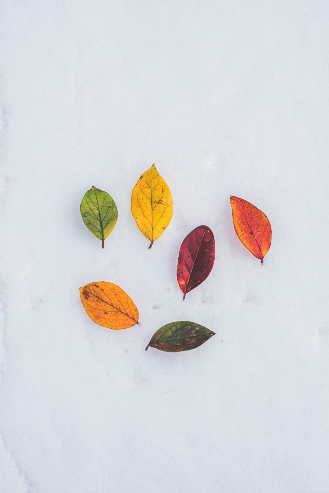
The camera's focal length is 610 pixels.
Euclidean distance the orange-brown leaf at (251, 227) to the point at (83, 184) (m): 0.115
Euclidean distance the dark red leaf at (195, 258) to the green leaf at (180, 336) (m): 0.051
Euclidean distance the point at (69, 288) to the yellow leaf at (152, 204) (m): 0.077
Euclidean distance the point at (318, 381) to the point at (53, 54) (m): 0.278
depth of the point at (69, 288) (m): 0.402
camera depth of the yellow leaf at (152, 204) (m): 0.397
measured depth of the point at (53, 54) (m): 0.414
